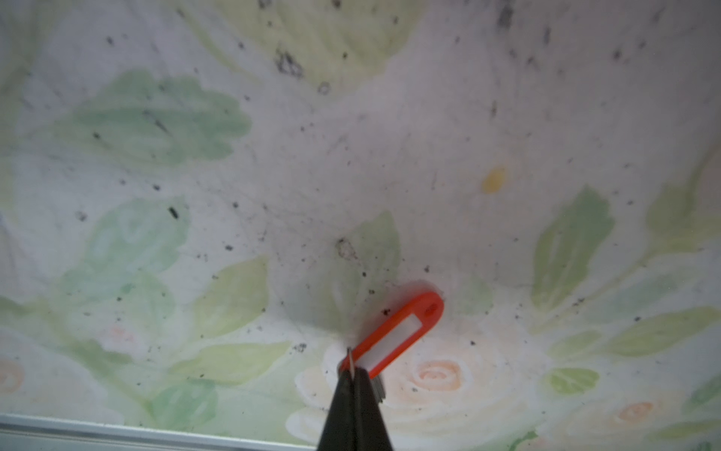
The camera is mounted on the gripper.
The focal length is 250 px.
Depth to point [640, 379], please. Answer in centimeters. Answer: Close to 14.3 centimeters.
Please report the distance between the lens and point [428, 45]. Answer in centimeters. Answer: Approximately 6.1 centimeters.
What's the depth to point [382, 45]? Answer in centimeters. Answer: Somewhere near 6.1 centimeters.
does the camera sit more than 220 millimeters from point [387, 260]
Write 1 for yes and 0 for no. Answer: 0
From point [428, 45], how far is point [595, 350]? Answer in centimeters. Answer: Roughly 15.5 centimeters in a straight line.
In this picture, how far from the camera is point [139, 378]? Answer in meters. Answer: It's about 0.112 meters away.
